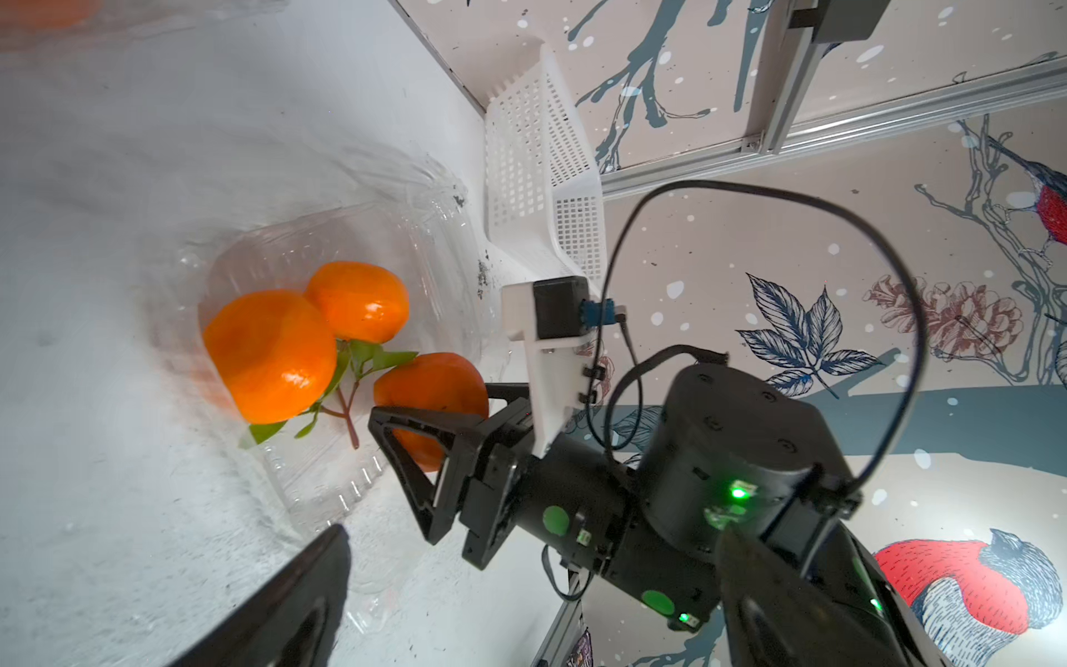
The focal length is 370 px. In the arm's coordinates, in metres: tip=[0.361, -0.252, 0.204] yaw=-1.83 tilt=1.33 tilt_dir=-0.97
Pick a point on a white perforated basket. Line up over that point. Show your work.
White perforated basket: pixel (542, 177)
Where the gripper would land: (115, 514)
Gap right in the image: about 0.239 m
Gap up in the image: about 0.321 m
Image right, in the arm's axes = (cos(yaw), sin(yaw)) = (cos(-1.83), sin(-1.83)) = (-0.256, -0.967)
Image up, in the arm's axes = (-sin(yaw), cos(yaw)) = (0.967, -0.256)
Move = gap right * image right + gap up * image up = 0.239 * (-0.256, -0.967) + 0.321 * (0.967, -0.256) = (0.249, -0.313) m
Target = tip + move = (0.361, -0.252) + (0.249, -0.313) = (0.610, -0.565) m
Distance to move = sqrt(0.249^2 + (-0.313)^2) = 0.400 m
Lined up before moving (within 0.02 m)? 0.400 >= 0.02, so no
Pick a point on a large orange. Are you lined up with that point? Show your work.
Large orange: pixel (361, 297)
Where the gripper would land: (115, 514)
Gap right in the image: about 0.054 m
Gap up in the image: about 0.106 m
Image right, in the arm's axes = (cos(yaw), sin(yaw)) = (cos(-1.83), sin(-1.83)) = (-0.256, -0.967)
Image up, in the arm's axes = (-sin(yaw), cos(yaw)) = (0.967, -0.256)
Move = gap right * image right + gap up * image up = 0.054 * (-0.256, -0.967) + 0.106 * (0.967, -0.256) = (0.089, -0.079) m
Target = tip + move = (0.361, -0.252) + (0.089, -0.079) = (0.450, -0.331) m
Distance to move = sqrt(0.089^2 + (-0.079)^2) = 0.119 m
Lined up (within 0.02 m)? 0.119 >= 0.02, so no
